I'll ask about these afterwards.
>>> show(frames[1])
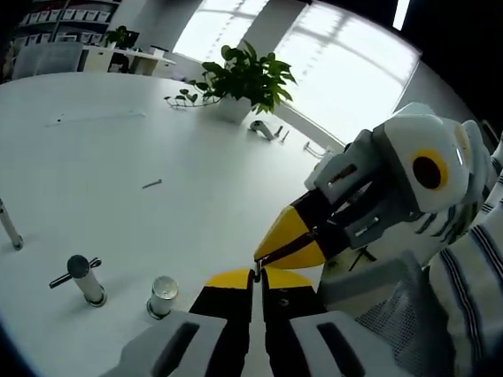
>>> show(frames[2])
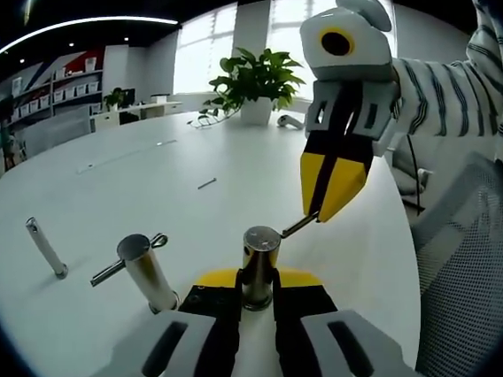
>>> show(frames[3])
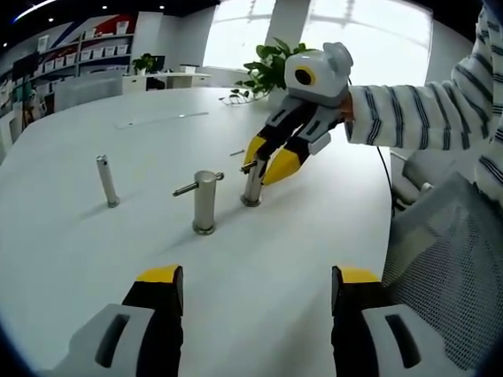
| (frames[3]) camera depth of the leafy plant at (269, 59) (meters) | 0.734 |
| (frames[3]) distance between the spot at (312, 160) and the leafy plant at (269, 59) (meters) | 0.636 |
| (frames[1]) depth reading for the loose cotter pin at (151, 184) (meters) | 0.268 |
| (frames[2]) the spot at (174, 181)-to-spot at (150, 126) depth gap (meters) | 0.437 |
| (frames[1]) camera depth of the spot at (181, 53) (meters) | 2.921 |
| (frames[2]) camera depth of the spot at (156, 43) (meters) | 3.363 |
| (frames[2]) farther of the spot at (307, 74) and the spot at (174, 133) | spot at (307, 74) |
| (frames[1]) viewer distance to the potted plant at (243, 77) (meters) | 0.642 |
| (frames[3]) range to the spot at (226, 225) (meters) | 0.203 |
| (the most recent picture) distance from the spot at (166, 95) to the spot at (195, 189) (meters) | 0.850 |
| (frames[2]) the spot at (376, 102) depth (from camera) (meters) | 0.115 |
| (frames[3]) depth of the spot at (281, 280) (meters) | 0.159 |
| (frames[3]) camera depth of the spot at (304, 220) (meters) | 0.233 |
